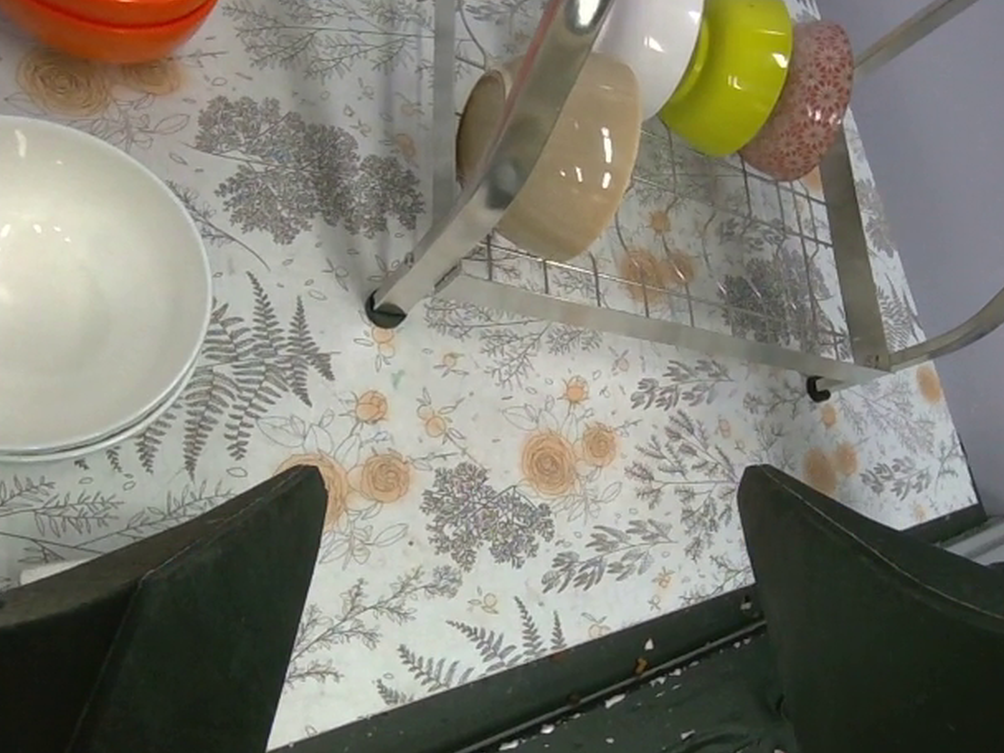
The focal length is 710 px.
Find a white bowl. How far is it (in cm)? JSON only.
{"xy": [7, 276], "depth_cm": 27.5}
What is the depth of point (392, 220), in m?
0.428
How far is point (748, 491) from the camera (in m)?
0.145
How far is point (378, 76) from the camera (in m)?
0.451
